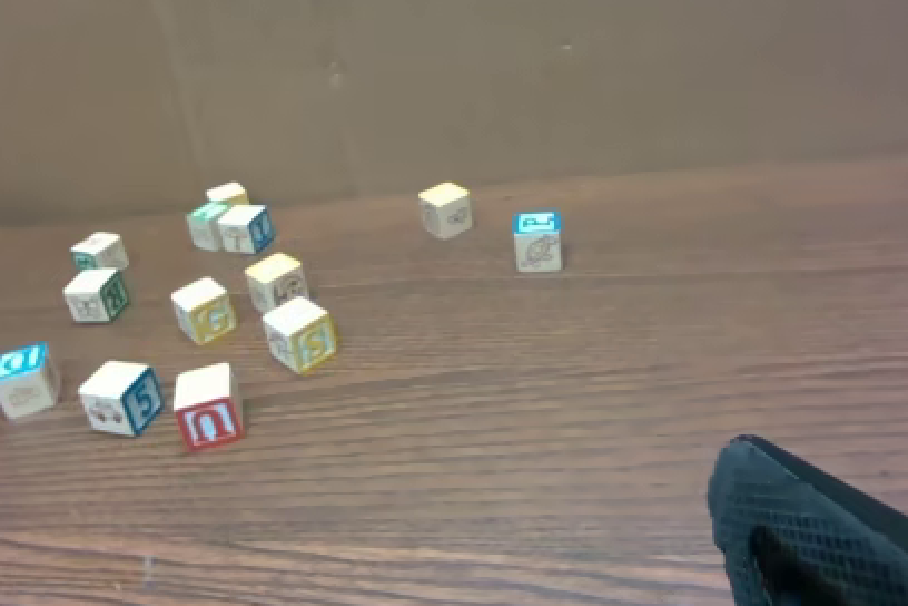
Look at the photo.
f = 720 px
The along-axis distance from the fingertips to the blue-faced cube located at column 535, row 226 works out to thirty-six centimetres.
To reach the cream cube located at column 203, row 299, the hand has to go left.
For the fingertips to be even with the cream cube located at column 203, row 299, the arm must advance thirty-three centimetres.
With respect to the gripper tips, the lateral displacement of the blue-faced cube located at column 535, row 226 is eleven centimetres to the right.
